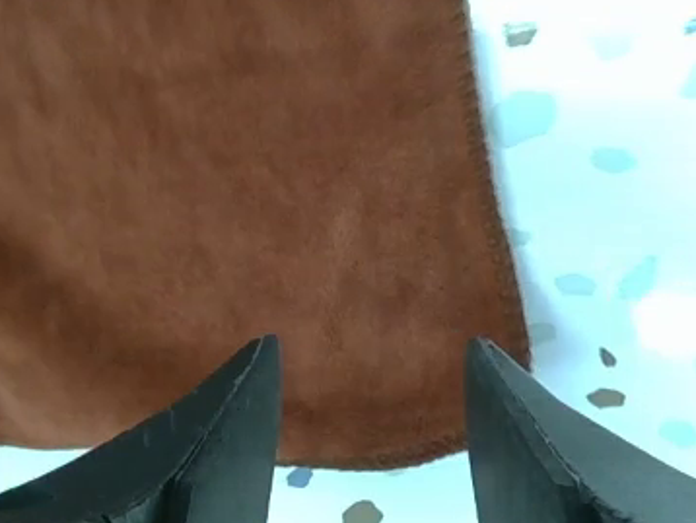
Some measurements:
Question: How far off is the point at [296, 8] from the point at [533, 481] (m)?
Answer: 0.161 metres

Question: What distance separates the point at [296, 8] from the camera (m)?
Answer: I'd estimate 0.213 metres.

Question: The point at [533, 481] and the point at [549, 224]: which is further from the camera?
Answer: The point at [549, 224] is more distant.

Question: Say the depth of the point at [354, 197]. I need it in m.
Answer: Somewhere near 0.218 metres.

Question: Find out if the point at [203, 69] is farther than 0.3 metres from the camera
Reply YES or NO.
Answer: NO

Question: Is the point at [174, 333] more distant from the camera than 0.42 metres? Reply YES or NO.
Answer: NO

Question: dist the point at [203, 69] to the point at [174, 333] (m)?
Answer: I get 0.082 metres.

